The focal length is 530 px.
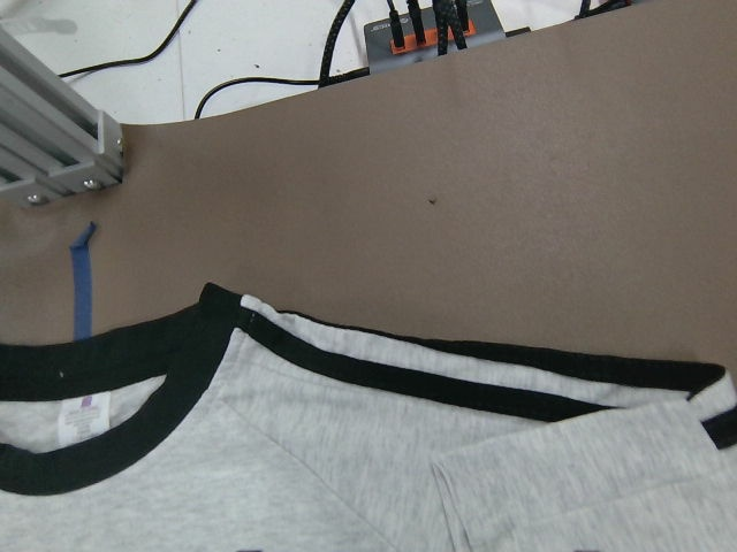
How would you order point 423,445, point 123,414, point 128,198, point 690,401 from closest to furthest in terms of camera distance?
point 690,401, point 423,445, point 123,414, point 128,198

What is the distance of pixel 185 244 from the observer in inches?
10.79

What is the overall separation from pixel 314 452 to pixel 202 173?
6.16 inches

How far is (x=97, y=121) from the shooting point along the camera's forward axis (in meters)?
0.272

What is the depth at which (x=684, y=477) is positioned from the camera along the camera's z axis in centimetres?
19.1

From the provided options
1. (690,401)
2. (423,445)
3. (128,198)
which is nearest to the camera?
(690,401)

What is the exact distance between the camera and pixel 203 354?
0.252 metres

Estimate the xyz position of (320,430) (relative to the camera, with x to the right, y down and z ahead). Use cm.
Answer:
(-2.2, 6.9, 23.4)

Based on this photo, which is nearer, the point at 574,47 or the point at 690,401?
the point at 690,401

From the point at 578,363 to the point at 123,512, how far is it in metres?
0.211

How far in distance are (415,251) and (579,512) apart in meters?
0.127

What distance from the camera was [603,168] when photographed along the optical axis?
0.247 meters

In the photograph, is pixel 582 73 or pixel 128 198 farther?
pixel 128 198

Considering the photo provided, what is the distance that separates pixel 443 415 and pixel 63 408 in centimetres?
18.4

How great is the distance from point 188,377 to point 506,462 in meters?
0.147

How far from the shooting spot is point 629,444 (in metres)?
0.199

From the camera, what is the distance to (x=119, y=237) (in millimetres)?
282

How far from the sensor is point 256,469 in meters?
0.234

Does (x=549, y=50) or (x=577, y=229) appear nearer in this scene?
(x=577, y=229)

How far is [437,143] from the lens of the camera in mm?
266

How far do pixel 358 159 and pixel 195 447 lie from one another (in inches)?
6.25

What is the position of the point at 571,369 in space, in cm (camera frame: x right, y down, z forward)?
(8.4, 4.0, 22.2)

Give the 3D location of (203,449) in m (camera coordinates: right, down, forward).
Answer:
(-0.075, 0.079, 0.241)
